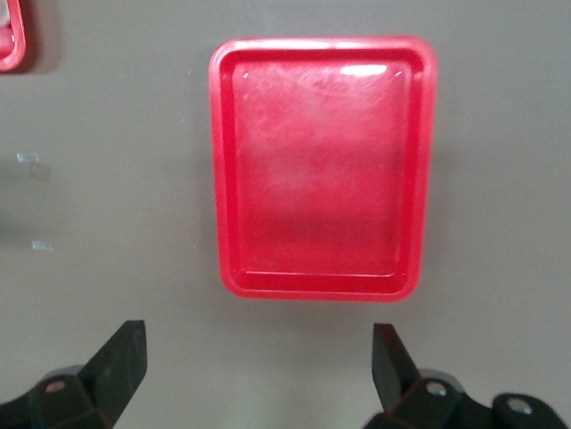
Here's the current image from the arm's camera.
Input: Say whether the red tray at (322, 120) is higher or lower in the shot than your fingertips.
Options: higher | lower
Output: higher
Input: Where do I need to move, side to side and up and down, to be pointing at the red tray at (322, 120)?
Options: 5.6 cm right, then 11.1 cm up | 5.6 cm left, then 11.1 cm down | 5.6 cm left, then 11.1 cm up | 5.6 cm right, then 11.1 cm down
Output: 5.6 cm right, then 11.1 cm up
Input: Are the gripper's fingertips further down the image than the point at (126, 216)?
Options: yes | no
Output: yes
